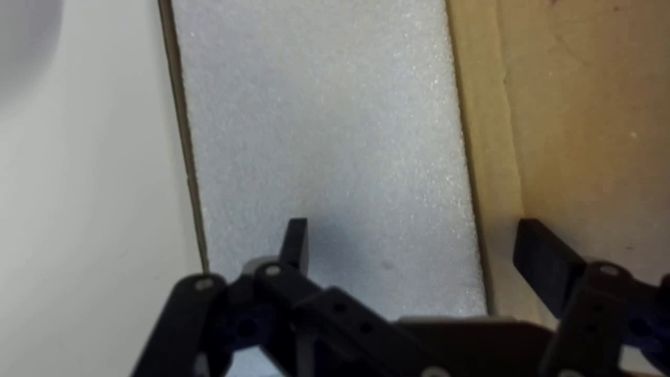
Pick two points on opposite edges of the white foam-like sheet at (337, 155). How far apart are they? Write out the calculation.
Physical span ~ 11.9 cm
Endpoints: (197, 175), (462, 139)
Span in pixels = sqrt((462 - 197)**2 + (175 - 139)**2) = 267 px
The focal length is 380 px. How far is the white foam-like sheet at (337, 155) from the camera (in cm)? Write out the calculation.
Distance = focal length * physical span / span in pixels = 380 * 11.9 / 267 = 16.9 cm
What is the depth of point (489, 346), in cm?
8.8
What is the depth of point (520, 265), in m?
0.16
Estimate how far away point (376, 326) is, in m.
0.09
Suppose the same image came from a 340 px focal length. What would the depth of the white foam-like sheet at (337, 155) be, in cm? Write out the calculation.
Distance = focal length * physical span / span in pixels = 340 * 11.9 / 267 = 15.2 cm
